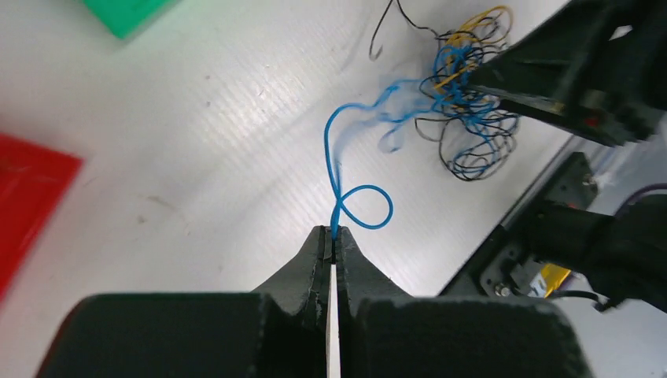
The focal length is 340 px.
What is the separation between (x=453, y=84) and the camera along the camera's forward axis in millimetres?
285

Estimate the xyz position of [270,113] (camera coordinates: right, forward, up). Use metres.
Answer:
(-0.047, 0.240, 0.058)

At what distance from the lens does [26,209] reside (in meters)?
0.162

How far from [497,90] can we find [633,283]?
191 mm

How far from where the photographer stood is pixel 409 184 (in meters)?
0.298

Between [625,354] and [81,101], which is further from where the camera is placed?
[625,354]

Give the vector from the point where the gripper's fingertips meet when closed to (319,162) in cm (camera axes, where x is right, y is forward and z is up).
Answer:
(-1.1, 11.2, 4.4)

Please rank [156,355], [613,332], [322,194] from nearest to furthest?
[156,355], [322,194], [613,332]

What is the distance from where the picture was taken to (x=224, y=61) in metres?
0.223

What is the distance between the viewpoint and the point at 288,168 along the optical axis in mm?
252

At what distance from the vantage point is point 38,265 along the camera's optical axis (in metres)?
0.200

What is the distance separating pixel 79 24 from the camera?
0.190 m

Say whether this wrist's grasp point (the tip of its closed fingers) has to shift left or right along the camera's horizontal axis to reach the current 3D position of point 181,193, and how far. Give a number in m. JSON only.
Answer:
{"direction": "left", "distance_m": 0.102}

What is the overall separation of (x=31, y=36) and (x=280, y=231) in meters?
0.186

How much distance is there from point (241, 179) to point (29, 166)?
0.373ft

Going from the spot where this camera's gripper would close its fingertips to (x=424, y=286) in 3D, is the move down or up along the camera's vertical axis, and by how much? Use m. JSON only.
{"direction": "down", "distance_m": 0.069}

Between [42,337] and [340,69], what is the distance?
0.264m

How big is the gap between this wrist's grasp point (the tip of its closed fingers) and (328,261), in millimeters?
49

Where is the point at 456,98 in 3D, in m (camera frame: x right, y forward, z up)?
(0.106, 0.292, 0.084)

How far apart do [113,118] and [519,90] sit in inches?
10.17

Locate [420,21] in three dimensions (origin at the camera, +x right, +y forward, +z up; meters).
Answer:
(0.070, 0.274, 0.143)

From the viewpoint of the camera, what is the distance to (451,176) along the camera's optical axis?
315mm

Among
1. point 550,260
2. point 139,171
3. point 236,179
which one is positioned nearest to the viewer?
point 139,171

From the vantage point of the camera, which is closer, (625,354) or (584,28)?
(584,28)

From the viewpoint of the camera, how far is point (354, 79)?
10.27 inches

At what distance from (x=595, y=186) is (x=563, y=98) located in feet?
0.899
